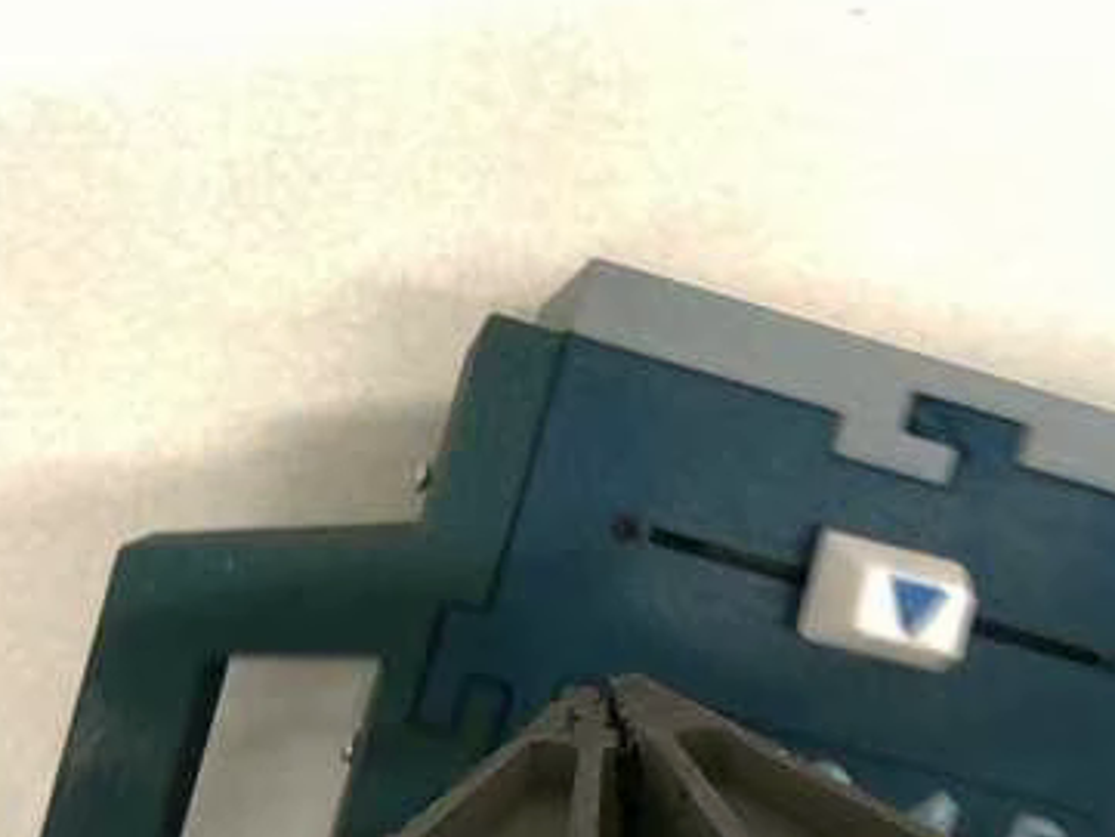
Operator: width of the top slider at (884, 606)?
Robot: 1.4 centimeters
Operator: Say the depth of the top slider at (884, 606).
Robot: 17.3 centimeters
